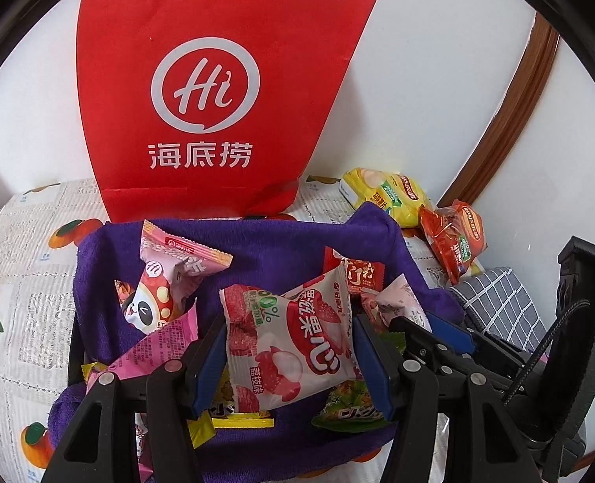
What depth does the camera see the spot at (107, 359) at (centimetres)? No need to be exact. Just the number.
12
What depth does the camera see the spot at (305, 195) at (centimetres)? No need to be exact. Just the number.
35
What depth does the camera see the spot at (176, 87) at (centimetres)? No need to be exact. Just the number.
14
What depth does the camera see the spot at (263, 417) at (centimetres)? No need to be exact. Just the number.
13
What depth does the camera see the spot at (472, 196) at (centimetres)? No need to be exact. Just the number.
49
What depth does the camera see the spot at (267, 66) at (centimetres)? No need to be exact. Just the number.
15
